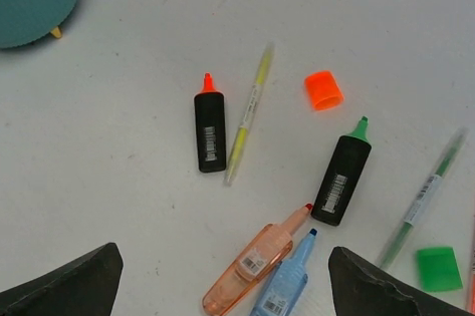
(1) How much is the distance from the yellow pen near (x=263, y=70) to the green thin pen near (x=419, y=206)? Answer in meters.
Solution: around 0.187 m
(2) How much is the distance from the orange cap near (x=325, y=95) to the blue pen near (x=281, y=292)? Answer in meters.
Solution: around 0.176 m
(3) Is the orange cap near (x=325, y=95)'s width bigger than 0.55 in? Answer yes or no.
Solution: yes
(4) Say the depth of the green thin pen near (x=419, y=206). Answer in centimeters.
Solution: around 30.5 cm
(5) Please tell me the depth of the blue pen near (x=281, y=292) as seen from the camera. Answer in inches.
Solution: around 11.3 in
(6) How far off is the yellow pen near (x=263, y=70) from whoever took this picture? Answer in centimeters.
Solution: around 37.1 cm
